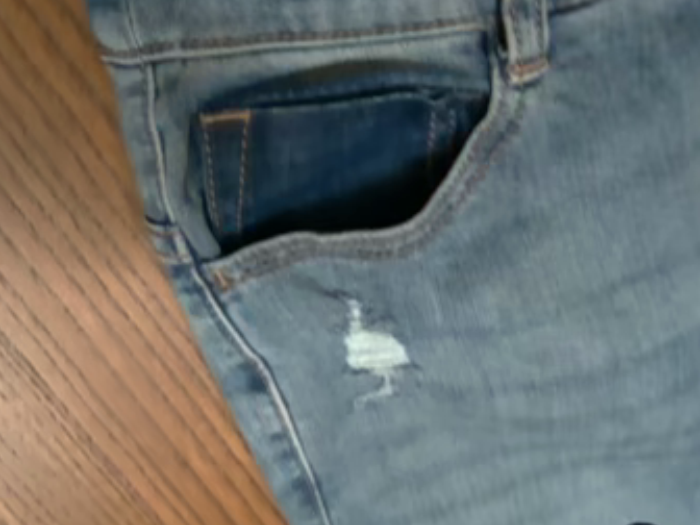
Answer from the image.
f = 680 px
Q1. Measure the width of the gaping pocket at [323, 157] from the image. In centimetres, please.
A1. roughly 4.5 centimetres

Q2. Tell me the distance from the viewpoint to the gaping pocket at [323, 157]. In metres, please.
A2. Depth: 0.201 metres.

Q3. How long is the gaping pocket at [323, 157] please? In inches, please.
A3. 3.3 inches, roughly.

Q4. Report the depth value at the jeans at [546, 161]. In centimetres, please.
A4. Depth: 21.7 centimetres.

